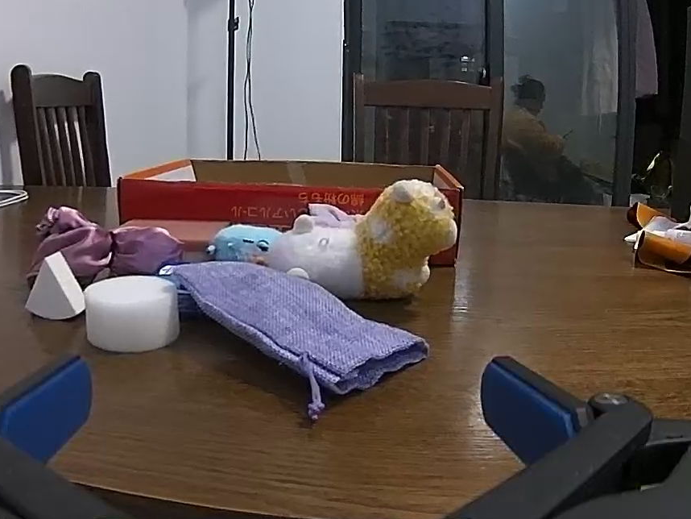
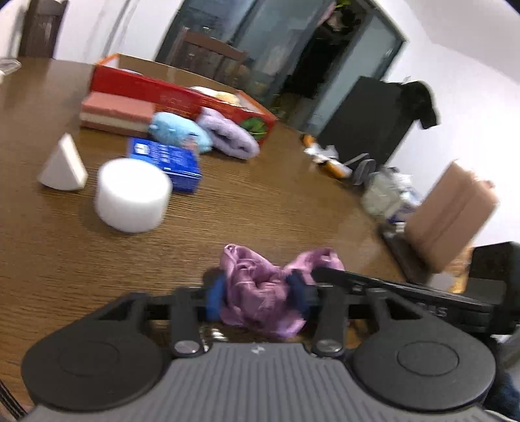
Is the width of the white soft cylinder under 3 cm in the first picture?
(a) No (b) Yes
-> a
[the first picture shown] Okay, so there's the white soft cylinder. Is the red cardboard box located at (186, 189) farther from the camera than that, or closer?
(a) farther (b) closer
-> a
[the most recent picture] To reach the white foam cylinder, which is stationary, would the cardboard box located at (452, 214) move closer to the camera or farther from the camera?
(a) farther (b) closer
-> b
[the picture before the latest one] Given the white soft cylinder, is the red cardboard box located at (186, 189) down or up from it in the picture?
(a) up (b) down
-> a
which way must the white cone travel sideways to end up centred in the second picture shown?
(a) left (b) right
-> b
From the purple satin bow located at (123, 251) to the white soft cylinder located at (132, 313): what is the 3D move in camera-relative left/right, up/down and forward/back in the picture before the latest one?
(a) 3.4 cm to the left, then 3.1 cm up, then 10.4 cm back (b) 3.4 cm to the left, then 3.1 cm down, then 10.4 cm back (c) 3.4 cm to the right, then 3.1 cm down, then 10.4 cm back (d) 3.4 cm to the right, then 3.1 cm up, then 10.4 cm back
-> c
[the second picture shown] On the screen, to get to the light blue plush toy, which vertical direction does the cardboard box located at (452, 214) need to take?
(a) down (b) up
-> b
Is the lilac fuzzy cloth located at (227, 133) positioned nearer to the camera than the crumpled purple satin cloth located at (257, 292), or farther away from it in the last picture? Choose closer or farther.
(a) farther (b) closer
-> a
